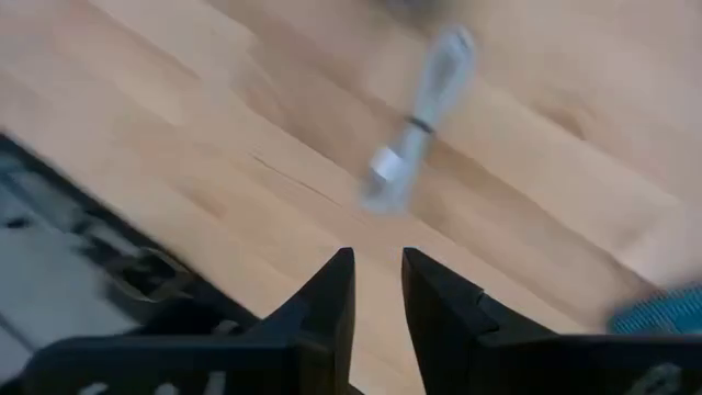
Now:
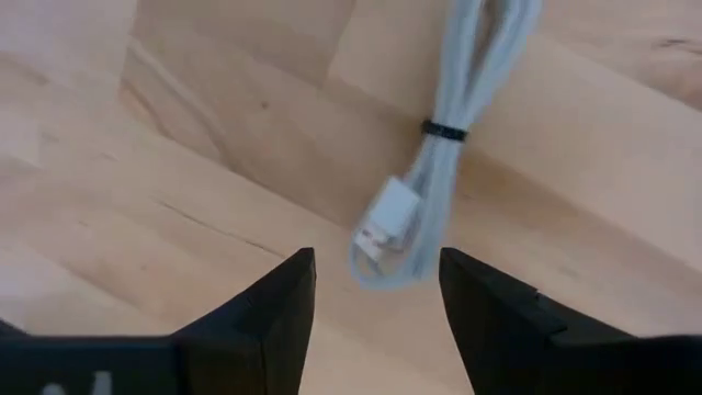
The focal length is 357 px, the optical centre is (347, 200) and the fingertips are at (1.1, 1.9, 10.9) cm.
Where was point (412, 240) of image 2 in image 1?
[397, 184]
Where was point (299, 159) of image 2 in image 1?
[334, 132]
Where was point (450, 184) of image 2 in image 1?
[418, 154]
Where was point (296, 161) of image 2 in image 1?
[332, 133]
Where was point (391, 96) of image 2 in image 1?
[392, 101]
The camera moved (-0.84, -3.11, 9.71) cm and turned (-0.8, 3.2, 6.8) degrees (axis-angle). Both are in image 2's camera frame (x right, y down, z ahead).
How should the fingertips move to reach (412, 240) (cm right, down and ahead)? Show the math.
Same point in image 1: (397, 184)
Lens distortion: small
With the camera's turn undone = (397, 184) rotated by (0.8, -3.2, -6.8) degrees = (374, 175)
Shift in y = 175 - 240 = -65 px
Pixels from centre = 175 - 200 = -25 px
Depth = (focal length * move down - pixels from centre * move ahead) / shift = (357 * (-3.11) - (-25) * 9.71) / (-65) = (-1110.27 - (-242.75)) / (-65) = -867.52 / (-65) = 13.3 cm
Right of the camera = (x - centre x) * depth / focal length = (412 - 347) * 13.3 / 357 = 2.4 cm
Down from the camera = (y - centre y) * depth / focal length = (240 - 200) * 13.3 / 357 = 1.5 cm
Offset = (right, down, depth) - fingertips = (2.4, 1.5, 13.3) - (1.1, 1.9, 10.9) = (1.3, -0.4, 2.4) cm
Is that point where the fingertips would close? no
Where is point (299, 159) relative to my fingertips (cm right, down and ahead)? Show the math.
Same point in image 1: (334, 132)
Lens distortion: small
With the camera's turn undone = (334, 132) rotated by (0.8, -3.2, -6.8) degrees = (306, 130)
Shift in y = 130 - 159 = -29 px
Pixels from centre = 130 - 200 = -70 px
Depth = (focal length * move down - pixels from centre * move ahead) / shift = (357 * (-3.11) - (-70) * 9.71) / (-29) = (-1110.27 - (-679.7)) / (-29) = -430.57 / (-29) = 14.8 cm
Right of the camera = (x - centre x) * depth / focal length = (299 - 347) * 14.8 / 357 = -2.0 cm
Down from the camera = (y - centre y) * depth / focal length = (159 - 200) * 14.8 / 357 = -1.7 cm
Offset = (right, down, depth) - fingertips = (-2.0, -1.7, 14.8) - (1.1, 1.9, 10.9) = (-3.1, -3.6, 3.9) cm
Is that point where the fingertips would close? no
